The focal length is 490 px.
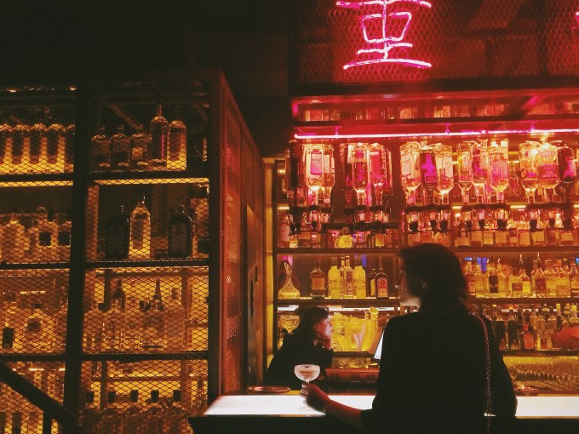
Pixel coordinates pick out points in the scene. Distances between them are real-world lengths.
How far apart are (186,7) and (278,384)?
9.92ft

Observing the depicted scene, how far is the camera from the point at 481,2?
3061mm

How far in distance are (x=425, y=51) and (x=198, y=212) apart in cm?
169

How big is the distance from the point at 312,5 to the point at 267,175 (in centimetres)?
233

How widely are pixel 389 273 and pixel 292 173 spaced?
2.27 metres

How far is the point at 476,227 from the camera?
10.6ft

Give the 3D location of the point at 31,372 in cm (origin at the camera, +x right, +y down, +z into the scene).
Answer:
(-153, 93, 292)

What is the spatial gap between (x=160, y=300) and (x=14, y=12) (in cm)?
198

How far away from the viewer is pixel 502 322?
4553mm

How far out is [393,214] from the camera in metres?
4.84

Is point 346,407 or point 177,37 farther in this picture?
point 177,37

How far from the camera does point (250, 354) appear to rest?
3.71 meters

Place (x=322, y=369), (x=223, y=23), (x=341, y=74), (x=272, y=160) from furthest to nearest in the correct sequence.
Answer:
(x=272, y=160)
(x=223, y=23)
(x=322, y=369)
(x=341, y=74)

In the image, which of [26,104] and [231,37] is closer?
[26,104]

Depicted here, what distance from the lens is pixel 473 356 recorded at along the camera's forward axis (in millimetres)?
1702

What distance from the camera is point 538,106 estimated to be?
10.1 ft

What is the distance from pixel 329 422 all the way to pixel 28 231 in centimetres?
223

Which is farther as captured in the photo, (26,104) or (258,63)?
(258,63)

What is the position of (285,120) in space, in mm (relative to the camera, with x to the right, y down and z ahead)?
(-38, -931, 4715)

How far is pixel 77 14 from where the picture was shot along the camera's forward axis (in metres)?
2.90

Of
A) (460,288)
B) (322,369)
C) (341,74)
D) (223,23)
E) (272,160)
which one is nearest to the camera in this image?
(460,288)

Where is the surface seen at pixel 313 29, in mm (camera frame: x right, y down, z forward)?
(144, -1118, 2909)

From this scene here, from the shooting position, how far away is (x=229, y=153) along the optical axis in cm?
317
